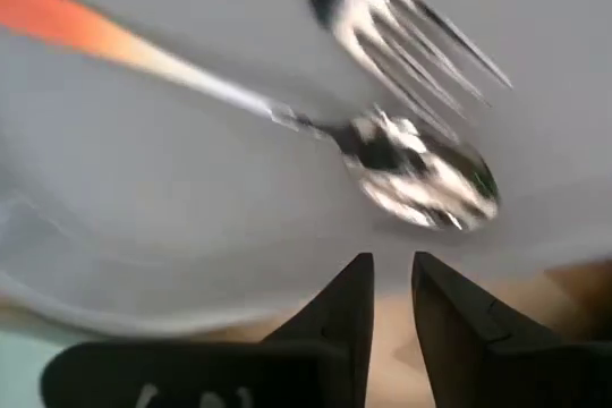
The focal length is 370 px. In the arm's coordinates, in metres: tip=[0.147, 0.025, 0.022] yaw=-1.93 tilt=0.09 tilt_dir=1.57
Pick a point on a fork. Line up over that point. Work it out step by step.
Fork: at (405, 40)
Spot straight below the gripper: (393, 220)
Offset right in the picture ≈ 0.000 m
Offset up in the picture ≈ 0.064 m
Picture right, in the arm's axes = (cos(yaw), sin(yaw)) = (cos(-1.93), sin(-1.93)) = (-0.352, -0.936)
Picture up, in the arm's axes = (-sin(yaw), cos(yaw)) = (0.936, -0.352)
Move = offset right * picture right + offset up * picture up = 0.000 * (-0.352, -0.936) + 0.064 * (0.936, -0.352) = (0.060, -0.023) m
New position = tip + move = (0.147, 0.025) + (0.060, -0.023) = (0.207, 0.002) m
Distance to move = sqrt(0.060^2 + (-0.023)^2) = 0.064 m
Lined up to begin with (within 0.02 m)? 0.064 >= 0.02, so no
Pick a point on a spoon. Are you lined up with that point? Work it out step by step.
Spoon: at (427, 183)
Spot straight below the gripper: (393, 220)
Offset right in the picture ≈ 0.010 m
Offset up in the picture ≈ 0.019 m
Picture right, in the arm's axes = (cos(yaw), sin(yaw)) = (cos(-1.93), sin(-1.93)) = (-0.352, -0.936)
Picture up, in the arm's axes = (-sin(yaw), cos(yaw)) = (0.936, -0.352)
Move = offset right * picture right + offset up * picture up = 0.010 * (-0.352, -0.936) + 0.019 * (0.936, -0.352) = (0.014, -0.016) m
New position = tip + move = (0.147, 0.025) + (0.014, -0.016) = (0.161, 0.009) m
Distance to move = sqrt(0.014^2 + (-0.016)^2) = 0.021 m
Lined up (within 0.02 m)? 0.021 >= 0.02, so no
